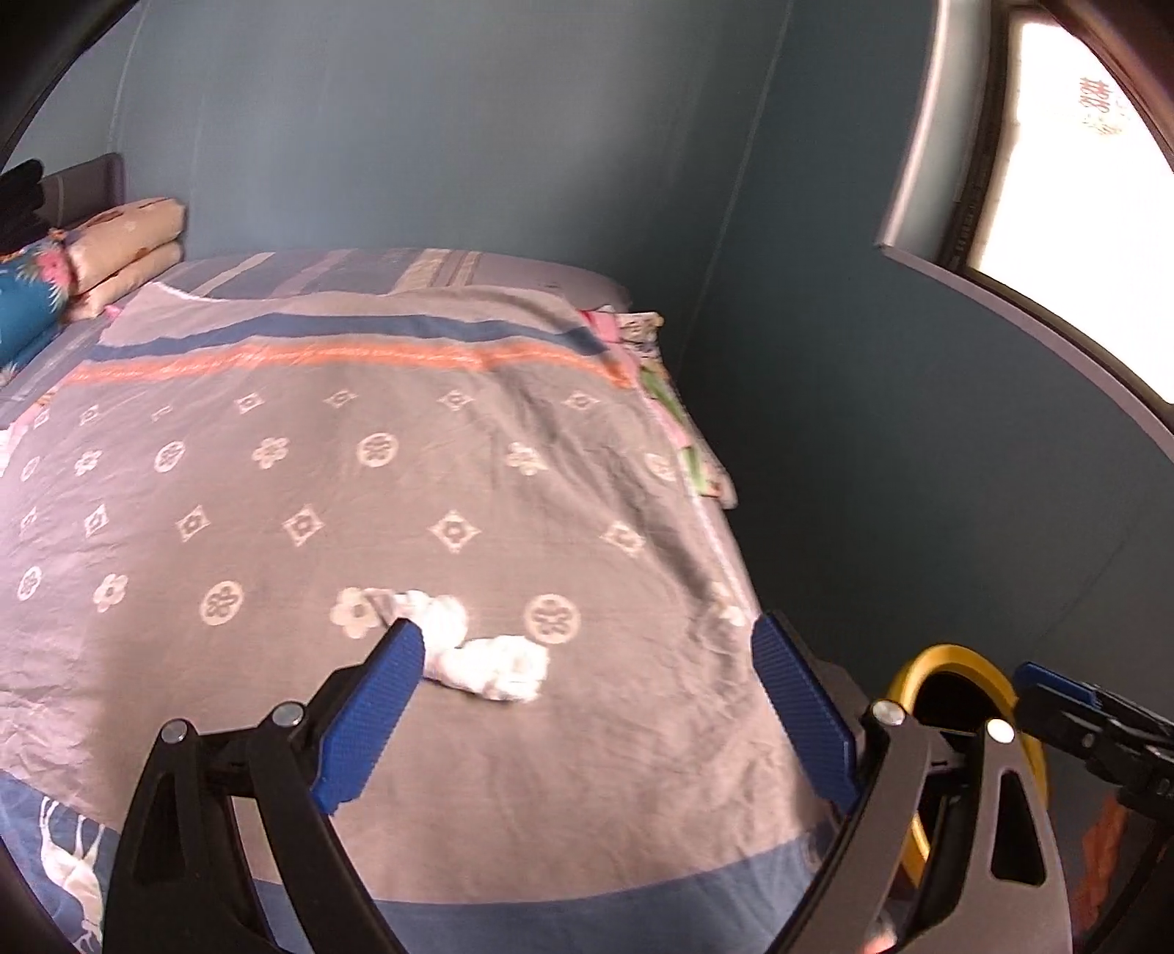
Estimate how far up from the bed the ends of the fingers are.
~19.8 centimetres
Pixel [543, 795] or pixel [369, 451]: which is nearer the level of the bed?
Pixel [543, 795]
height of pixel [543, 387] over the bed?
~3.5 centimetres
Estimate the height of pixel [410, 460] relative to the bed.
~1.8 centimetres
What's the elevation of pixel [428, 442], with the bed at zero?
~2.2 centimetres
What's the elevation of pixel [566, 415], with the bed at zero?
~3.1 centimetres
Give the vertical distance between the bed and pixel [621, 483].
~1.7 centimetres
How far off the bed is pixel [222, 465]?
~1.5 centimetres
